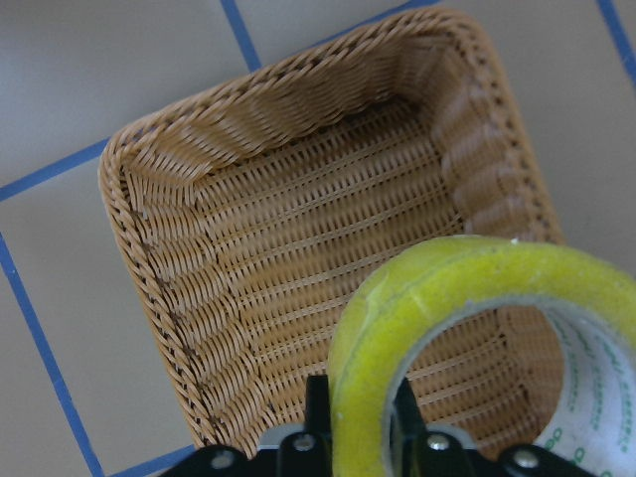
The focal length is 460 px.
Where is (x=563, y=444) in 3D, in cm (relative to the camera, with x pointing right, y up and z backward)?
(9.7, -8.2, -18.4)

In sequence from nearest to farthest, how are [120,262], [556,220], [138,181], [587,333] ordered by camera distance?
[587,333] → [556,220] → [138,181] → [120,262]

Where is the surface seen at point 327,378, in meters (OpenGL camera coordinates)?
(0.002, -0.046, -0.154)

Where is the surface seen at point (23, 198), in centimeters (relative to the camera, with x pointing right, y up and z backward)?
(-23.1, 3.3, -35.7)

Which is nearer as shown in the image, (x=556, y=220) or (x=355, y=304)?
(x=355, y=304)

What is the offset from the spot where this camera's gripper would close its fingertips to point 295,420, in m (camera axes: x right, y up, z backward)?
(-0.031, -0.074, -0.174)

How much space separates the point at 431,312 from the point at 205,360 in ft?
0.691

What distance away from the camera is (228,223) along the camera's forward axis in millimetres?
336

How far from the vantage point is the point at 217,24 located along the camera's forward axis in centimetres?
33.8

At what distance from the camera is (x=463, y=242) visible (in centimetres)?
14.7

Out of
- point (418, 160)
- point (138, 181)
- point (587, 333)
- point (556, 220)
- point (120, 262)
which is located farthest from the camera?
point (120, 262)

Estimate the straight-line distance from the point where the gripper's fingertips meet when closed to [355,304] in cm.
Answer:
3.5

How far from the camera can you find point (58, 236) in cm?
35.6

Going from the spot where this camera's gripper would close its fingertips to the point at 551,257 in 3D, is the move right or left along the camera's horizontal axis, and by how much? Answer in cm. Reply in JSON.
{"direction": "right", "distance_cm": 5.4}

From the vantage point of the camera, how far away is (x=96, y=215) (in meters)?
0.353

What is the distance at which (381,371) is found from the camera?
131 millimetres

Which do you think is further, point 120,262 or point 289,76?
point 120,262

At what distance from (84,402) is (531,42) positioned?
1.399ft

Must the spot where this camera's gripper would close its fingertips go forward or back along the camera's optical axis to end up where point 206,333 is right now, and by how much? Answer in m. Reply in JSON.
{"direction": "forward", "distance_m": 0.150}

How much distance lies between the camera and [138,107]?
0.347 metres

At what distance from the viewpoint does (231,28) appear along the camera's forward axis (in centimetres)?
33.8

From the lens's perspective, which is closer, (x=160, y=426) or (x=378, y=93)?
(x=378, y=93)

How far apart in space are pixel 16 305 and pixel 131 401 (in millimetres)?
119

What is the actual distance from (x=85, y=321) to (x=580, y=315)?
1.123ft

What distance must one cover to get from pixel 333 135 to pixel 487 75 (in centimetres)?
11.0

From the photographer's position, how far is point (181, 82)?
0.343 m

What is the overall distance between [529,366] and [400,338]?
0.725 ft
